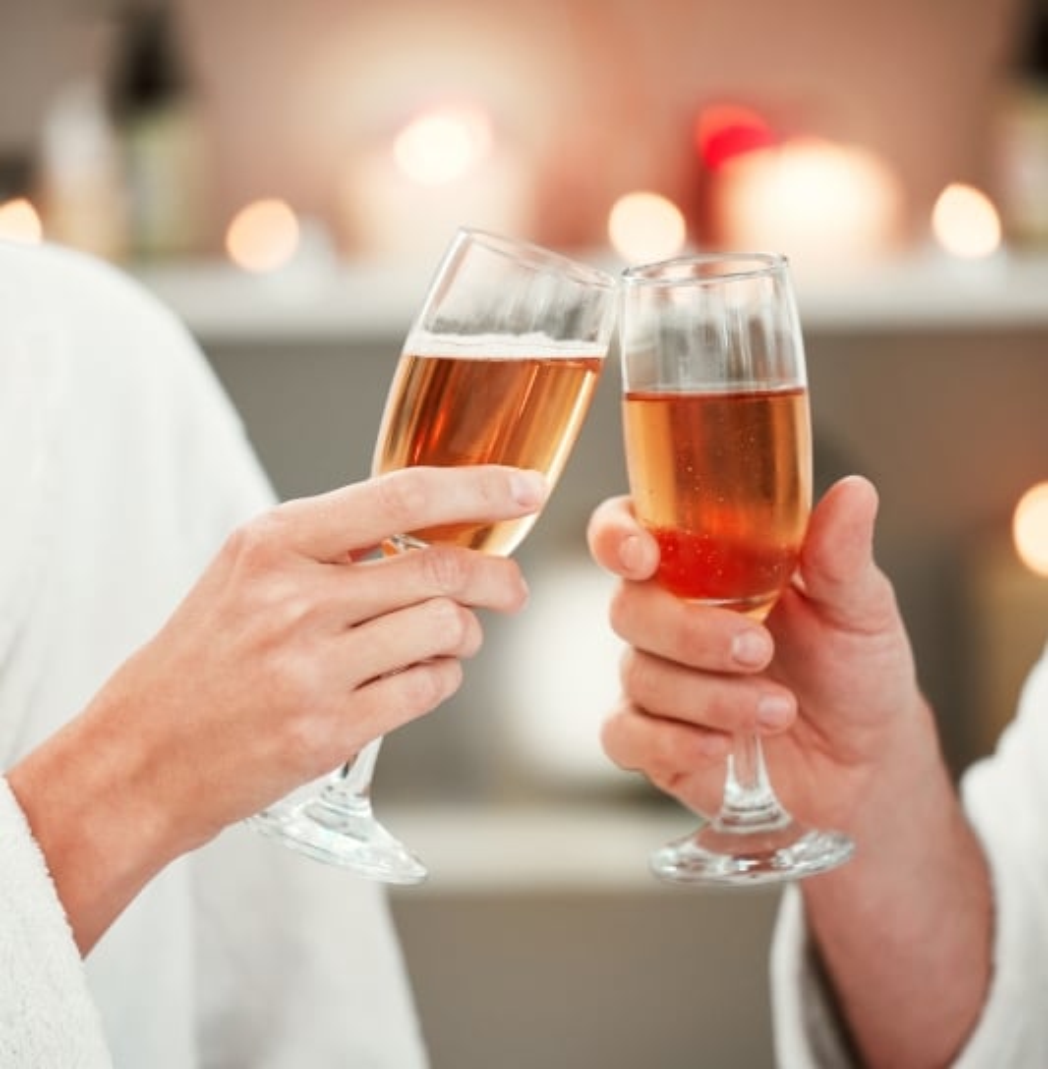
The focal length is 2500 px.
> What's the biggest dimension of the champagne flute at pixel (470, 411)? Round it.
That's around 8 inches.
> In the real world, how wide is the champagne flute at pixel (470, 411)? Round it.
About 2 inches across.
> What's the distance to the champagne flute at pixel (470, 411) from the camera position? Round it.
Around 32 inches.
